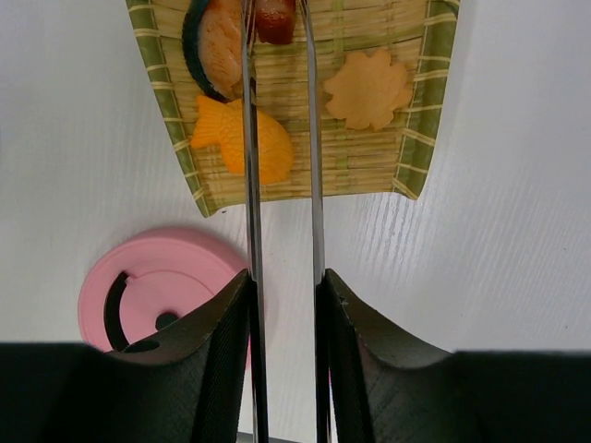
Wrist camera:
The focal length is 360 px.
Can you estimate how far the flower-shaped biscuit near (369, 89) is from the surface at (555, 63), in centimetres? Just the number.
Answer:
12.0
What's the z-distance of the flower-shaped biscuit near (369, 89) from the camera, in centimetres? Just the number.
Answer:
18.7
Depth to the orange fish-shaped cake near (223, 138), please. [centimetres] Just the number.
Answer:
19.1
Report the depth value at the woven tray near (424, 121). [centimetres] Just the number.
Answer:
19.1
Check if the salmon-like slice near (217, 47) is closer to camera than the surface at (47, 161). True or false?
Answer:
true
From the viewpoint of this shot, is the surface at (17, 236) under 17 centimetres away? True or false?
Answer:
false
